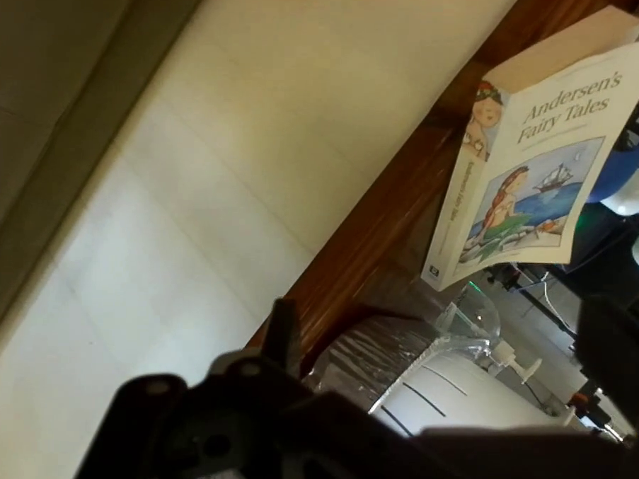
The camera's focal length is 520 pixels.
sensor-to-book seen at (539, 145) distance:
34.7 centimeters.
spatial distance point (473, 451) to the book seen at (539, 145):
30.3 centimeters.
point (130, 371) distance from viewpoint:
56.8 centimeters.
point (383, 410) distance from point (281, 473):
32.0 centimeters.
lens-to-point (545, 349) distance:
236.5 centimeters.
